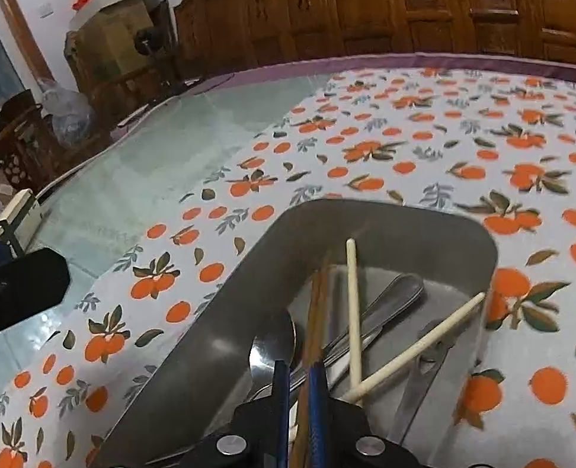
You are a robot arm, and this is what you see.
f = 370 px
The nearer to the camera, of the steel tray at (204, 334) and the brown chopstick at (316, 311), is the steel tray.
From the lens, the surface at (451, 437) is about 5.3 inches away.
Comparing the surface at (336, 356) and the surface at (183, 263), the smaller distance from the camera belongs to the surface at (336, 356).
